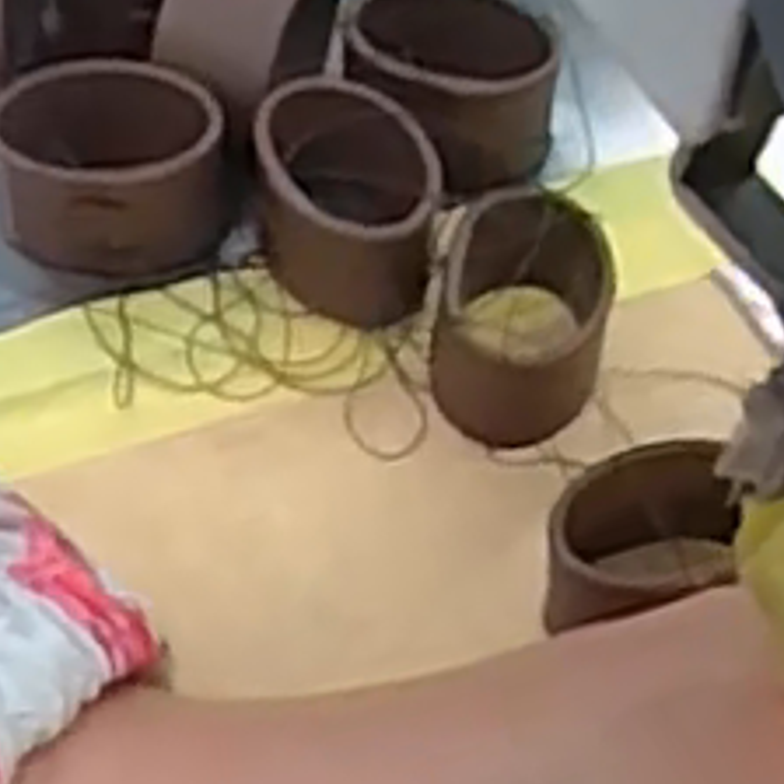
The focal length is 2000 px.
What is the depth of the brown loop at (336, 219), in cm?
28.1
